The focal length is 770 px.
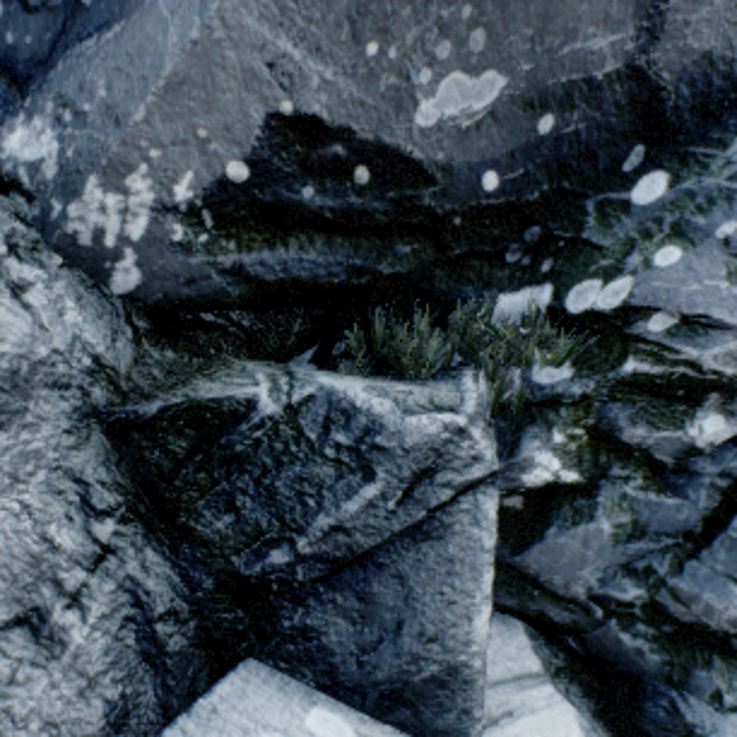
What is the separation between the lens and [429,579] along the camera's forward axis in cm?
362

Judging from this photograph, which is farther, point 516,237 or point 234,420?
point 516,237

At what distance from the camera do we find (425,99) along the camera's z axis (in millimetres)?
3315

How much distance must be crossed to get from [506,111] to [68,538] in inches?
104

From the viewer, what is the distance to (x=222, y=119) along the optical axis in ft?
10.1

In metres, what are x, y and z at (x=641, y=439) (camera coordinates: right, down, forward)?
(1.32, 0.36, 4.03)

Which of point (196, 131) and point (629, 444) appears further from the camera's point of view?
point (629, 444)

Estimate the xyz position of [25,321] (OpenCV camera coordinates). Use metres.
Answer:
(-1.44, -0.19, 3.07)

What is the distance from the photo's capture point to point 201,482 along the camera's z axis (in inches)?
136

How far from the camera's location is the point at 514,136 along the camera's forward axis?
3.56 meters

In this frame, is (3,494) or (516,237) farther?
(516,237)

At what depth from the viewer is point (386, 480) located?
3423 millimetres

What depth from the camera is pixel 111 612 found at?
323 cm

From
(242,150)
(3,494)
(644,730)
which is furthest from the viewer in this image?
(644,730)

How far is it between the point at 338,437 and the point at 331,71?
1.52 metres

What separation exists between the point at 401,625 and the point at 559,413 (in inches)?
50.1

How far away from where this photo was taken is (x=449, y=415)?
11.2 feet

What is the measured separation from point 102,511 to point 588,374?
2359 mm

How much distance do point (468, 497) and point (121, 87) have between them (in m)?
2.28

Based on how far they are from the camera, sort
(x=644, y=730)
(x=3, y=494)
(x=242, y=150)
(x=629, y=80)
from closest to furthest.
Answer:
(x=3, y=494), (x=242, y=150), (x=629, y=80), (x=644, y=730)

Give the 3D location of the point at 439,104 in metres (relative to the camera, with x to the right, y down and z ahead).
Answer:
(0.28, -1.11, 3.35)

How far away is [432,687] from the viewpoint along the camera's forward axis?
373 cm

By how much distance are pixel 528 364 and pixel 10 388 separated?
2.39m
